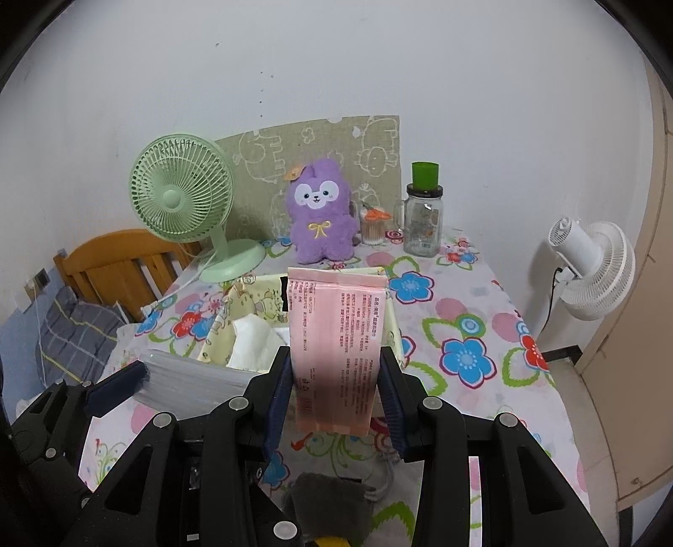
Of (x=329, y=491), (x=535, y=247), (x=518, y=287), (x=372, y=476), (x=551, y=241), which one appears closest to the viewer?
(x=329, y=491)

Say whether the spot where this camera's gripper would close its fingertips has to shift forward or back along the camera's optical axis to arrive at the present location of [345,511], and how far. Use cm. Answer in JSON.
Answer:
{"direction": "forward", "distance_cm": 2.5}

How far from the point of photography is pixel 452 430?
6.1 cm

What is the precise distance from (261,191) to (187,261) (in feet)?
0.972

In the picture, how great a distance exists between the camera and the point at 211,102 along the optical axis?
1.445 ft

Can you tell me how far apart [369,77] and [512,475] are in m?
0.618

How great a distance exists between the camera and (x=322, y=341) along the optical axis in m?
0.104

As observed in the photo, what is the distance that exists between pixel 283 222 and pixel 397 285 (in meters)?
0.345

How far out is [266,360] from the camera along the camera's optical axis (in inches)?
11.04

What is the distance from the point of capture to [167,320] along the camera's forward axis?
1.409 ft

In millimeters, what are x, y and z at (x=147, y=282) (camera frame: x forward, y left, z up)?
(770, 684, 23)

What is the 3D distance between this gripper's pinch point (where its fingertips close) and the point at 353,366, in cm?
2.5

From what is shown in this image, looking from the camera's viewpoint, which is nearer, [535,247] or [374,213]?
[374,213]

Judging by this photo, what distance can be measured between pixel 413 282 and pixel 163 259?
71.7cm

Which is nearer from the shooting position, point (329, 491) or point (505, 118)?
point (329, 491)

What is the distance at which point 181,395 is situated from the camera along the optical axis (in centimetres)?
12.1

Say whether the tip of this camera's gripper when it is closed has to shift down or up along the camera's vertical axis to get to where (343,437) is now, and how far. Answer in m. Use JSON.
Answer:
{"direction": "down", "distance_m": 0.122}

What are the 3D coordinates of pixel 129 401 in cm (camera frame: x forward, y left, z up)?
(27.9, 31.8, -17.6)

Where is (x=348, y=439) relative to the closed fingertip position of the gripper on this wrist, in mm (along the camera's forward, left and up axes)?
(112, -13, -123)

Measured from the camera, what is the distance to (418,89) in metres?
0.416

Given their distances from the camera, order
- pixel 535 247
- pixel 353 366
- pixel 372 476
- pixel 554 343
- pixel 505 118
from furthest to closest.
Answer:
pixel 554 343 > pixel 535 247 > pixel 505 118 > pixel 372 476 > pixel 353 366

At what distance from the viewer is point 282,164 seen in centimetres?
54.4

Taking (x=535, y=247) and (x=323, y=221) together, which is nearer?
(x=323, y=221)

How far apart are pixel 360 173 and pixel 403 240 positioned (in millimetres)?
182

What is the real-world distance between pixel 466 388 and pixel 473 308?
15.2 cm

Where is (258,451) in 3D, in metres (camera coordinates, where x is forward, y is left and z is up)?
(0.062, 0.022, -0.047)

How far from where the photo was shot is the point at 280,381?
0.091m
